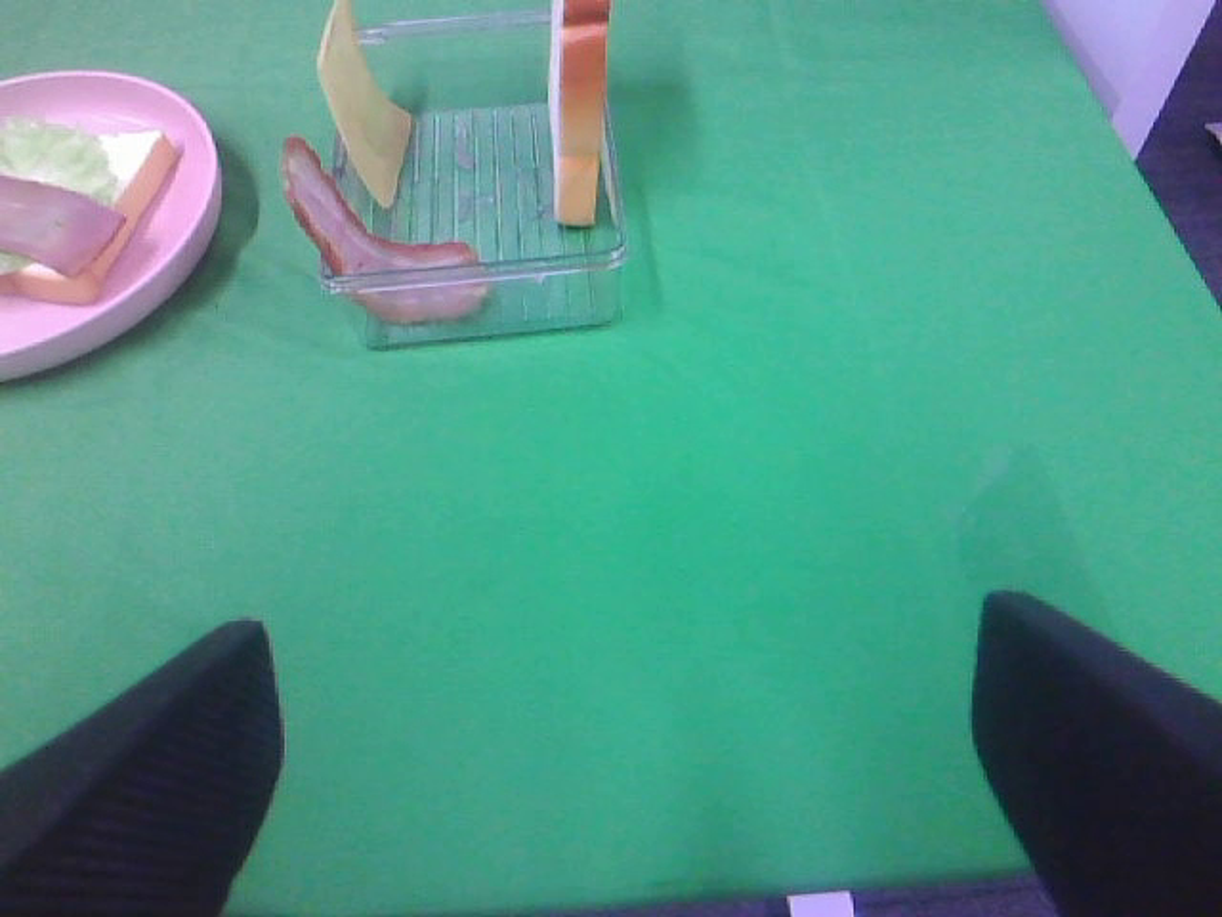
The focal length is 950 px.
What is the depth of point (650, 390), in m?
0.421
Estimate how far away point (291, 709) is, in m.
0.344
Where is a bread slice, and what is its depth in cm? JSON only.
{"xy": [579, 199], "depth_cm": 46.6}
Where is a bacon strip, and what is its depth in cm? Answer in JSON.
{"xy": [58, 228], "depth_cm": 45.0}
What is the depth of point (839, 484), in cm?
38.9
